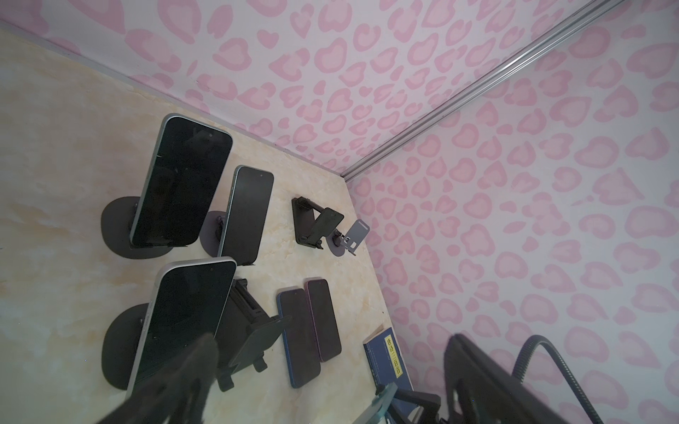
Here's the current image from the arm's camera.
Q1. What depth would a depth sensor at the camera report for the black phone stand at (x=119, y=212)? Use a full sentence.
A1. The z-distance from the camera to the black phone stand at (x=119, y=212) is 300 millimetres.

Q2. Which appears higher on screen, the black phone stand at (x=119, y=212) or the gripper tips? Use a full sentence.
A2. In the image, the black phone stand at (x=119, y=212) appears higher than the gripper tips.

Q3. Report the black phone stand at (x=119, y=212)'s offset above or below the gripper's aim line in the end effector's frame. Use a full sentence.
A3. The TCP, moving up or down in the end effector's frame to center on the black phone stand at (x=119, y=212), needs to go 47 millimetres down.

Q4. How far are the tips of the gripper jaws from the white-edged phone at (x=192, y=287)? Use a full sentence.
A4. The straight-line distance between the gripper tips and the white-edged phone at (x=192, y=287) is 175 millimetres.

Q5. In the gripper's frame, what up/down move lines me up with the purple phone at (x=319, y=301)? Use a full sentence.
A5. For the arm to point straight at the purple phone at (x=319, y=301), its up/down shift in the end effector's frame is 301 millimetres down.

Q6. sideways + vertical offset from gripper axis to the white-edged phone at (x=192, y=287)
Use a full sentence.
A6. The sideways and vertical offset from the gripper's axis to the white-edged phone at (x=192, y=287) is 123 millimetres to the left and 66 millimetres down.

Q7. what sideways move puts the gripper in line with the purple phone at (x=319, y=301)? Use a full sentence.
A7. Taken left-right from the claw, the purple phone at (x=319, y=301) is located 19 millimetres to the left.

